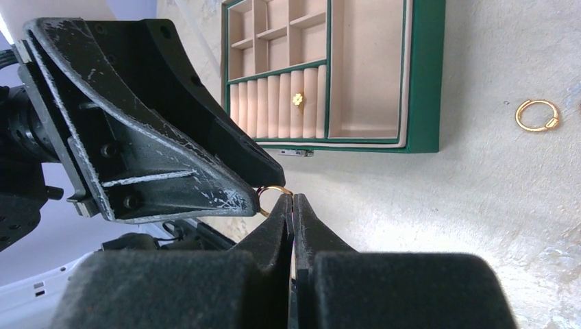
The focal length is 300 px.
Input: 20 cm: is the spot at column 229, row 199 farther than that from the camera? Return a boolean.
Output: False
